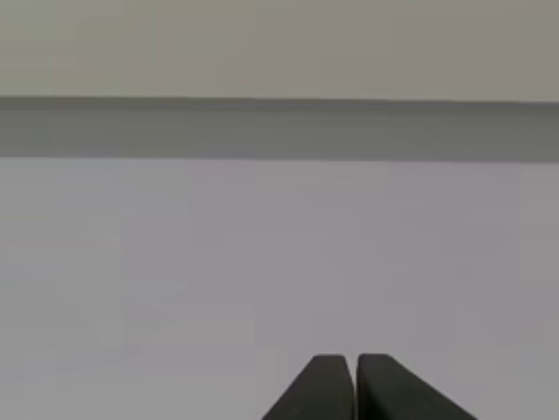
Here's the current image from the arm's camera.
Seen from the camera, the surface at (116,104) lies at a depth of 0.49 metres.
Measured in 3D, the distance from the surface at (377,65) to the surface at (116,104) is 0.16 metres.
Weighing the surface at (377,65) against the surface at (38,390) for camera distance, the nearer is the surface at (377,65).
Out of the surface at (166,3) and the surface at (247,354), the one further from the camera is the surface at (247,354).
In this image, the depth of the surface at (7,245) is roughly 0.52 metres.
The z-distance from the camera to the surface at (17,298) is 0.53 metres.
